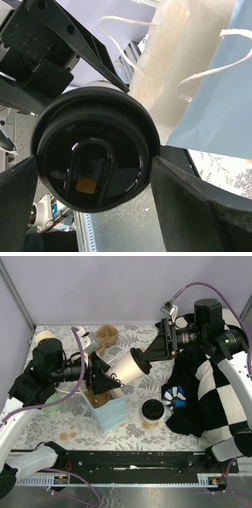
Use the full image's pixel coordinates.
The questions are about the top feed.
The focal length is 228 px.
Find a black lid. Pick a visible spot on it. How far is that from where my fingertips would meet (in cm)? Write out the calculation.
Where the fingertips would meet: at (93, 156), depth: about 14.9 cm
Black lid: at (96, 149), depth: about 13.8 cm
Forward = object depth - fingertip depth = 13.8 - 14.9 = -1.1 cm
Right of the fingertips: about 0.2 cm
Down from the fingertips: about -0.5 cm
Total distance = sqrt(forward^2 + right^2 + down^2) = sqrt((-1.1)^2 + 0.2^2 + (-0.5)^2) = 1.2 cm
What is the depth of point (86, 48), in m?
0.219
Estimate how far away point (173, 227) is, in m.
0.102
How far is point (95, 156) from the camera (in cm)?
14.0
